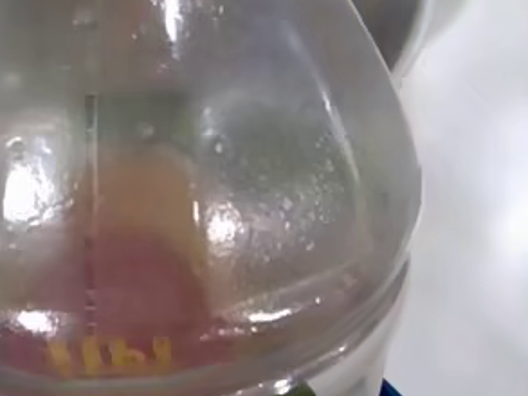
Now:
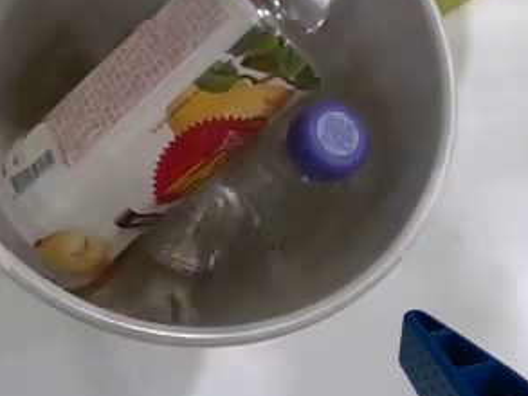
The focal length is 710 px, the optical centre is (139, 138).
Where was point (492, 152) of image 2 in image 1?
[494, 75]
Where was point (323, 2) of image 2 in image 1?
moved
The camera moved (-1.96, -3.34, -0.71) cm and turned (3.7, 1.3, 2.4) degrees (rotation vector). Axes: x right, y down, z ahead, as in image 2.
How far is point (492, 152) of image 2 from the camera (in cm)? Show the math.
Match in image 1: (494, 75)
Lens distortion: small
Corrected for the turn = (494, 75) rotated by (-3.7, -1.3, -2.4) degrees = (471, 107)
Parallax in y = 107 − 152 = -45 px
Pixels from centre = 107 − 138 = -31 px
Depth = (focal length × move down − pixels from centre × move ahead) / parallax = (710 × (-3.34) − (-31) × (-0.71)) / (-45) = (-2371.4 − 22.01) / (-45) = -2393.41 / (-45) = 53.2 cm
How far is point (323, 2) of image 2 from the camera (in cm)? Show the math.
Match in image 1: it moved, so can't triangulate
Depth ≈ 27.1 cm
